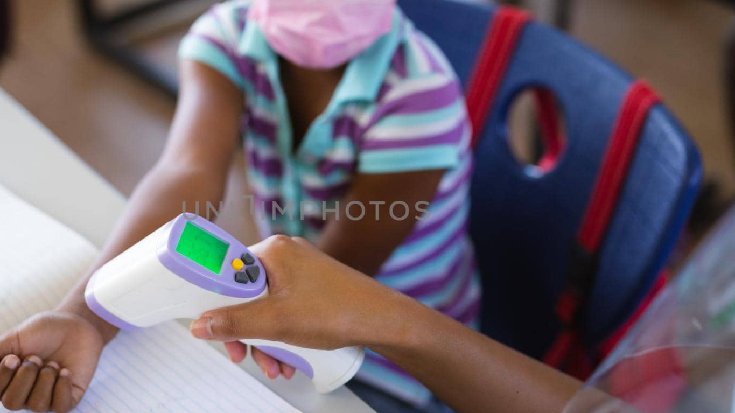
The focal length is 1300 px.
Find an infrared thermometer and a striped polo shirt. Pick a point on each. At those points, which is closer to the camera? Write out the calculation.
Infrared thermometer: pixel (199, 288), depth ≈ 83.6 cm
Striped polo shirt: pixel (351, 141), depth ≈ 111.9 cm
Depths: 83.6 < 111.9
Closer: infrared thermometer
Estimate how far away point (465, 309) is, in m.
1.18
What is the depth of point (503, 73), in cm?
114.6
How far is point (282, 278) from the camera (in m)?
0.87
